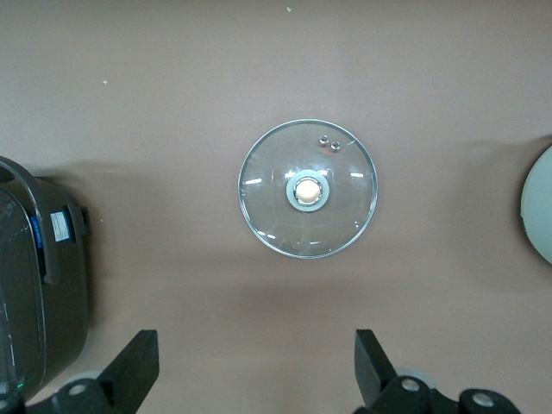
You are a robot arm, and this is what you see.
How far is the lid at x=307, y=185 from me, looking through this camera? 0.538 m
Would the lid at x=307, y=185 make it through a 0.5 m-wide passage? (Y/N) Y
